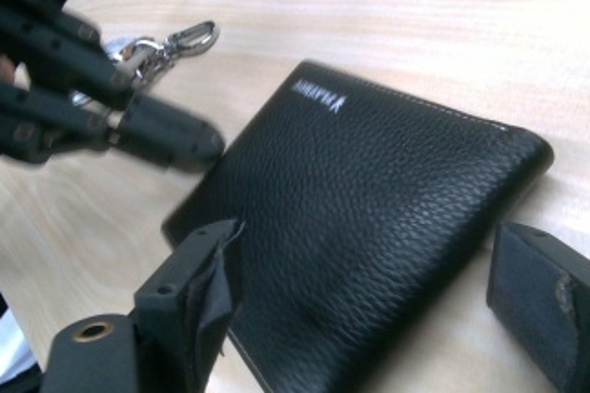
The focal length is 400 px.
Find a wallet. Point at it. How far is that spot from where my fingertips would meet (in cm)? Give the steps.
Where the fingertips would meet: pixel (360, 241), depth: about 11.2 cm
Wallet: pixel (368, 179), depth: about 12.8 cm
Ahead = object depth - fingertip depth = 12.8 - 11.2 = 1.6 cm
Right of the fingertips: about 0.4 cm
Down from the fingertips: about -1.9 cm
Total distance = sqrt(ahead^2 + right^2 + down^2) = sqrt(1.6^2 + 0.4^2 + (-1.9)^2) = 2.5 cm
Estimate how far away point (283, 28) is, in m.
0.213
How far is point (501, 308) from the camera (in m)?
0.090
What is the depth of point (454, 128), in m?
0.121
